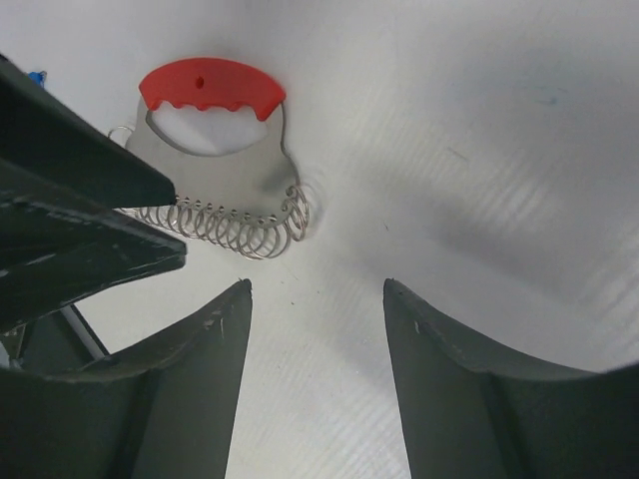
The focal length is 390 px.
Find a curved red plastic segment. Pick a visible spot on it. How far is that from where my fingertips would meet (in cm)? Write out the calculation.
Where the fingertips would meet: pixel (317, 290), depth ≈ 14.9 cm
Curved red plastic segment: pixel (205, 84), depth ≈ 22.2 cm
Ahead = object depth − fingertip depth = 22.2 − 14.9 = 7.3 cm
Right of the fingertips ≈ -6.5 cm
Down from the fingertips ≈ -11.0 cm
Total distance = √(ahead² + right² + down²) = √(7.3² + (-6.5)² + (-11.0)²) = 14.7 cm
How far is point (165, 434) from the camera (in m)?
0.068
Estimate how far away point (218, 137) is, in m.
0.227
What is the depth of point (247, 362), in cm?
23.3
